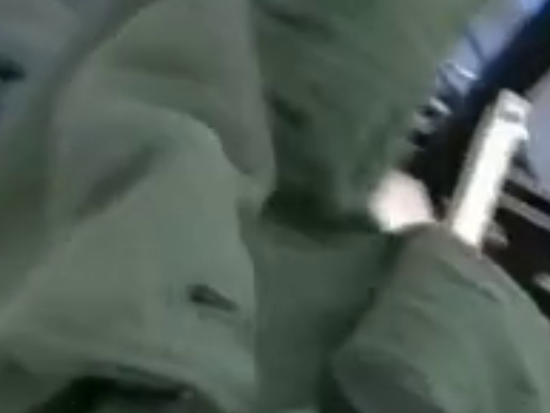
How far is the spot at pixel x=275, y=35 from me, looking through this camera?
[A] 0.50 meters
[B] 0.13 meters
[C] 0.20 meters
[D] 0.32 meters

B

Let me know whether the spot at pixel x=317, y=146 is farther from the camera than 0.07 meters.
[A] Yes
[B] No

A

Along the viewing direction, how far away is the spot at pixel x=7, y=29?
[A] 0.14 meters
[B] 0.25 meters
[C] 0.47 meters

C

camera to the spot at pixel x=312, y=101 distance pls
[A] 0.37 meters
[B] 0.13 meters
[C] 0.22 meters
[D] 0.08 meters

B

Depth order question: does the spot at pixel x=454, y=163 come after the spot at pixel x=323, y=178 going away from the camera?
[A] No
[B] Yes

B

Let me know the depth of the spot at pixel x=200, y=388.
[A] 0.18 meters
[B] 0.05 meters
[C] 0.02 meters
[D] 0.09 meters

D

